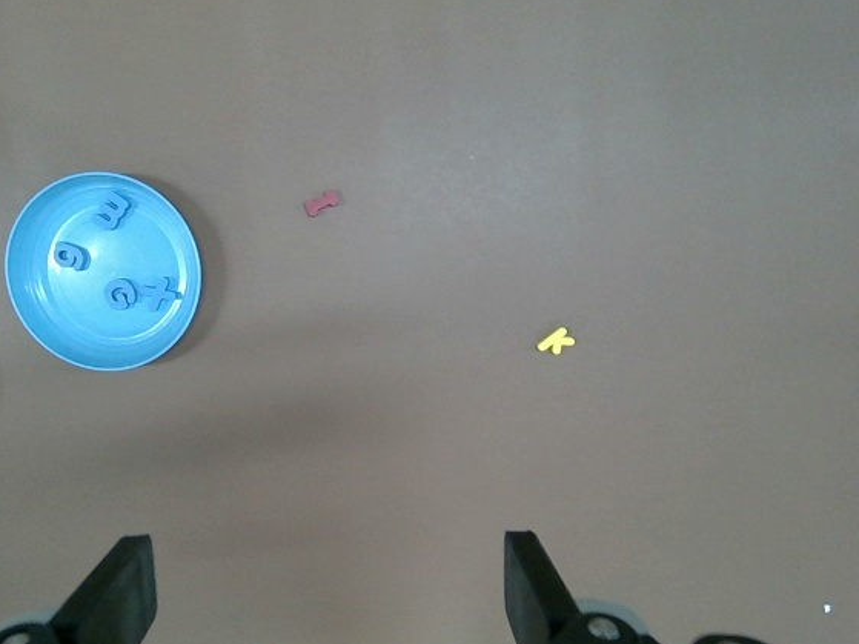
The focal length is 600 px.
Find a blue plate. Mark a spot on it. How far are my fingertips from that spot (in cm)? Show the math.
Where the fingertips would meet: pixel (331, 541), depth ≈ 16.4 cm
Blue plate: pixel (102, 257), depth ≈ 60.5 cm
Forward = object depth - fingertip depth = 60.5 - 16.4 = 44.1 cm
Right of the fingertips ≈ -26.3 cm
Down from the fingertips ≈ -12.9 cm
Straight-line distance = √(forward² + right² + down²) = √(44.1² + (-26.3)² + (-12.9)²) = 52.9 cm
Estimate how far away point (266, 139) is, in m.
0.591
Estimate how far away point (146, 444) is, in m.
0.636
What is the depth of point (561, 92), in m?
0.578
